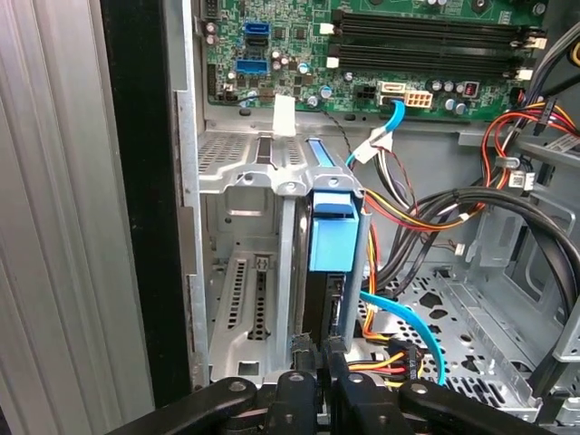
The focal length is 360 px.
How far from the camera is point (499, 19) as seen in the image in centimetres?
26.0

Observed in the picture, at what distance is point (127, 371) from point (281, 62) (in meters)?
0.364

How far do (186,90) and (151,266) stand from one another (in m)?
0.072

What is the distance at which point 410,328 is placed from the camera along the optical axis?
0.926 feet

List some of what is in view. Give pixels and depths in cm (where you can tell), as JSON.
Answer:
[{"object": "disk", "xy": [328, 243], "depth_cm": 16.7}, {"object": "green board", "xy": [299, 46], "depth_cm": 26.0}, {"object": "grey metal cage", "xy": [237, 181], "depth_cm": 15.2}, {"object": "thin blue cable", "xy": [408, 319]}]

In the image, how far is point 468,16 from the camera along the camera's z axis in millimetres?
258

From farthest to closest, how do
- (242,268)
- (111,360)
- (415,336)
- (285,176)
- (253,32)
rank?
(111,360) > (242,268) > (415,336) > (253,32) > (285,176)

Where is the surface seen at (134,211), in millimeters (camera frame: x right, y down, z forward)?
(-60, -4, 139)

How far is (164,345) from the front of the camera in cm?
16.5

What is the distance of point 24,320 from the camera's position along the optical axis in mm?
370

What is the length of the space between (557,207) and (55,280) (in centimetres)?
43.6

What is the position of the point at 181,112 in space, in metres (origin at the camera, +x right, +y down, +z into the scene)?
(-0.040, -0.040, 0.131)

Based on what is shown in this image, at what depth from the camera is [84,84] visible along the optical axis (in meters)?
0.283

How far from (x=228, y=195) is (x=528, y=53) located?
0.258 m

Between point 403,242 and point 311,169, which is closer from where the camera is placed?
point 311,169

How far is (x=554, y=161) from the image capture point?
244 mm

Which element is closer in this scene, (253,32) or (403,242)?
(253,32)

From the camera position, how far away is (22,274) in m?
0.347
